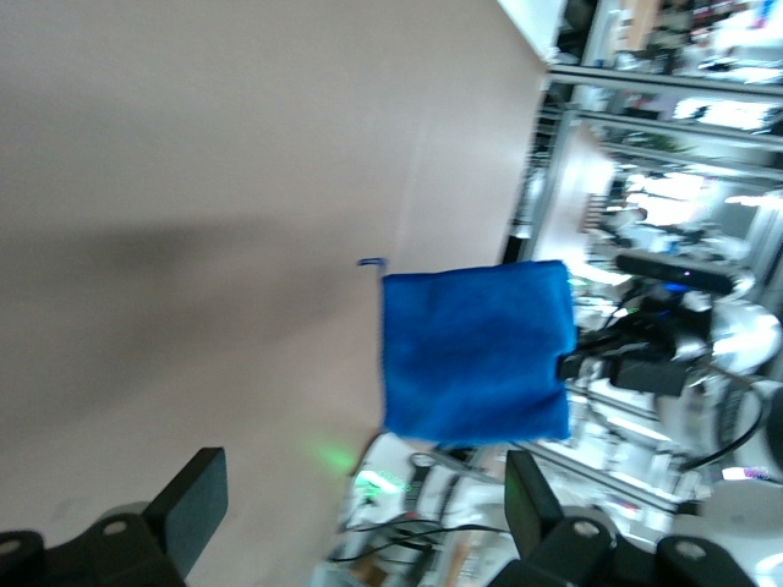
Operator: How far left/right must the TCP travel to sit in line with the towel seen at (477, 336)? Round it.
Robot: Right: 0.08 meters.
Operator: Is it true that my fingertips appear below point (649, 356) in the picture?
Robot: Yes.
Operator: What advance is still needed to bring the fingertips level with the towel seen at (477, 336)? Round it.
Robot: Approximately 0.25 meters.
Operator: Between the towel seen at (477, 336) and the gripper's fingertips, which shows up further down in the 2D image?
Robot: The gripper's fingertips.
